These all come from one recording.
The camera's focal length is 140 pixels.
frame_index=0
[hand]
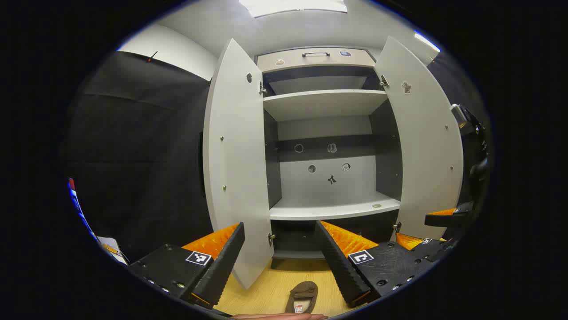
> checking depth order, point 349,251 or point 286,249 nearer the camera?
point 349,251
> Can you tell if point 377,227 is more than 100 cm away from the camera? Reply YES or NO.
NO
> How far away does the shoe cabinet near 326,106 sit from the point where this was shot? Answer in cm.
51 cm
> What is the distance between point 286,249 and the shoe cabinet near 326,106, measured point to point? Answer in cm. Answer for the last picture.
65 cm
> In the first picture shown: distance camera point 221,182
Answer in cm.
22 cm
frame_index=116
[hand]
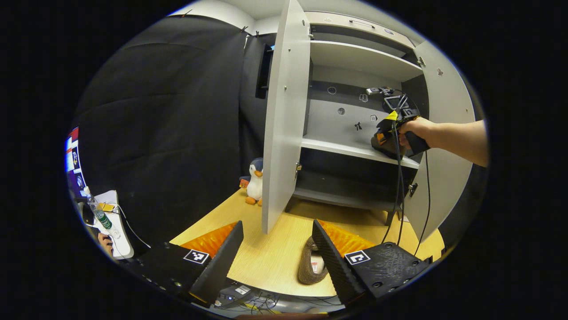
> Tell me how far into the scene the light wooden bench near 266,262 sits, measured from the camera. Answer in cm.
31 cm
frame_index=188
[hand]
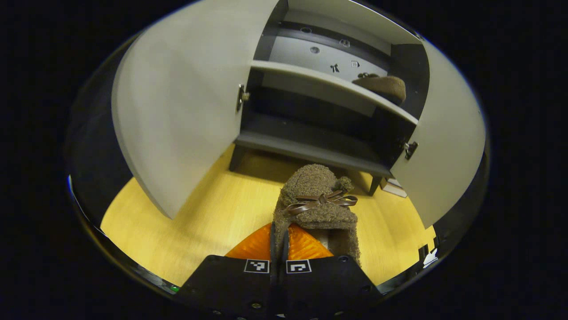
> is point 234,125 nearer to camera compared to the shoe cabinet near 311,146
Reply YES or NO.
YES
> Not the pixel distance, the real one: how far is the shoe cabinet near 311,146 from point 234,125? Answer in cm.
20 cm
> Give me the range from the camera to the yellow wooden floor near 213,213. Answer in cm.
27 cm
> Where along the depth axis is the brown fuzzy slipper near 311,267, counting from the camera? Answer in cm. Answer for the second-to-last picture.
26 cm
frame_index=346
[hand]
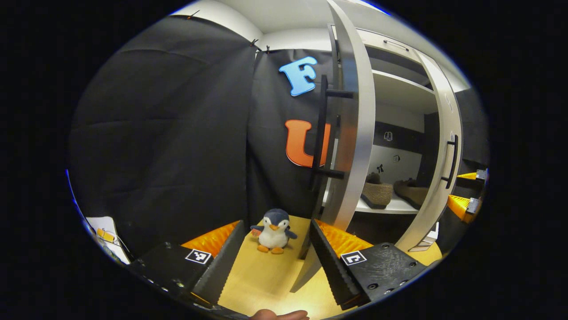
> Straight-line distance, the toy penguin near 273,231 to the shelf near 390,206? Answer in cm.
42 cm
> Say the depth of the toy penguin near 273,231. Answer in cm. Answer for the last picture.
47 cm
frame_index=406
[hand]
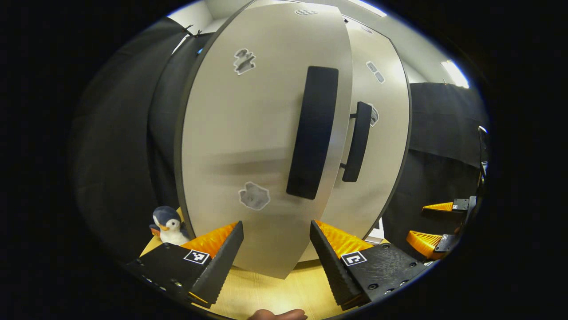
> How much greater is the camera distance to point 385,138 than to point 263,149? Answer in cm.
5 cm
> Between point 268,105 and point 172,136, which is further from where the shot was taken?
point 172,136
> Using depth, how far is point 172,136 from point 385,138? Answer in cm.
84 cm
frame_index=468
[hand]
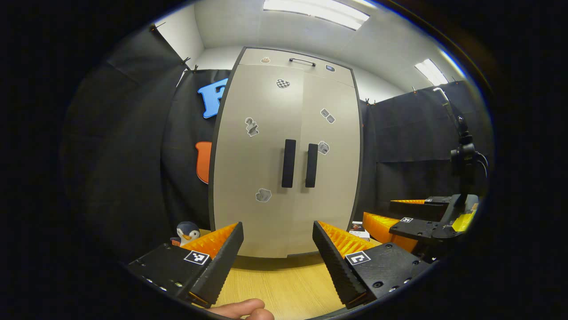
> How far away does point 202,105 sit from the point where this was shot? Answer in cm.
79 cm
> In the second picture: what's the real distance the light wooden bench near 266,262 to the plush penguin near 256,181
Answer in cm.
37 cm
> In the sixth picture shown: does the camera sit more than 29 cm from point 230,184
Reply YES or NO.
YES
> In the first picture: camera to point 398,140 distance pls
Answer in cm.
35 cm
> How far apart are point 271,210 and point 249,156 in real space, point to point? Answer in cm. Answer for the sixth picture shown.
19 cm
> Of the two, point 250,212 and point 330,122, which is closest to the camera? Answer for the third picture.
point 250,212
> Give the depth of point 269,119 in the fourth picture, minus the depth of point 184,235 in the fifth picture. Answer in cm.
50 cm
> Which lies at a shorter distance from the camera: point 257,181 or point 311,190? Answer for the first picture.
point 257,181
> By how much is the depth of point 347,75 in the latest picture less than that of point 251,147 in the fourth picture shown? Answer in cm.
38 cm
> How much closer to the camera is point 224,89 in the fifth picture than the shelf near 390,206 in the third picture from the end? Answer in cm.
16 cm
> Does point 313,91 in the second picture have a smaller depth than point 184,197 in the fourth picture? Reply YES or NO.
NO
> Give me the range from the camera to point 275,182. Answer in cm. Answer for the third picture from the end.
88 cm
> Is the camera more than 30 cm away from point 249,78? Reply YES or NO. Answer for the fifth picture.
NO
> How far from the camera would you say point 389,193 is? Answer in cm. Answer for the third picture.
44 cm
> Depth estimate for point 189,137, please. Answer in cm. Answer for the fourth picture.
50 cm
